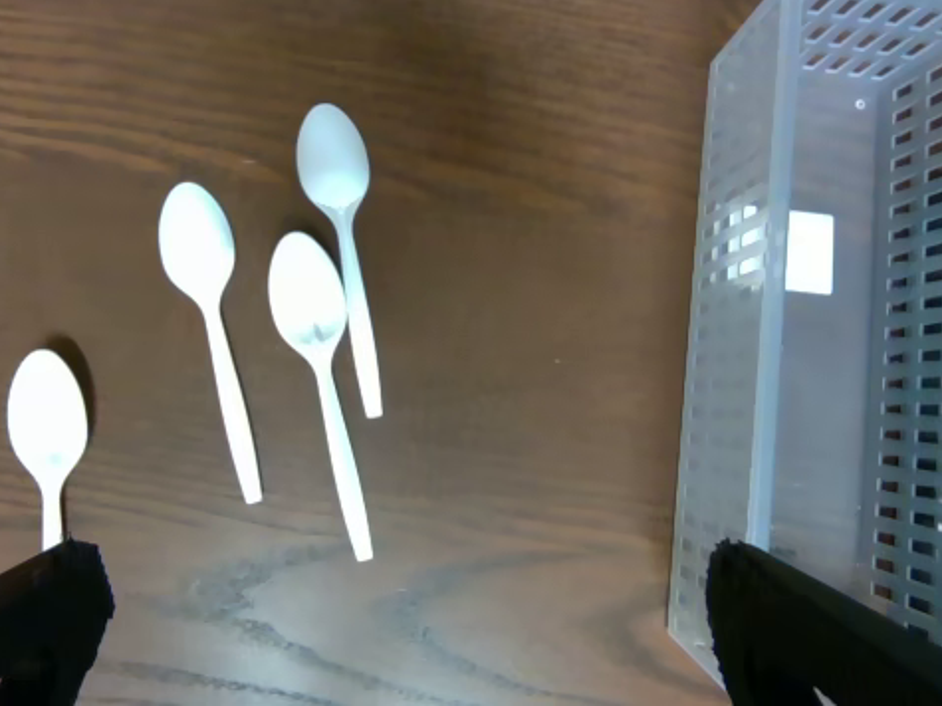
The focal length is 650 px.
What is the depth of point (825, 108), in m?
0.361
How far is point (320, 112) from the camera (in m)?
0.343
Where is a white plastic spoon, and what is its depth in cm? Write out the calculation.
Pixel: (330, 149)
Edge pixels: (322, 104), (374, 417)
Size in the image = sqrt((374 - 322)^2 + (417 - 104)^2) = 317 px
Actual size: about 16.9 cm
Depth = focal length * actual size / size in the image = 650 * 16.9 / 317 = 34.7 cm
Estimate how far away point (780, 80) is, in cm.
27.5
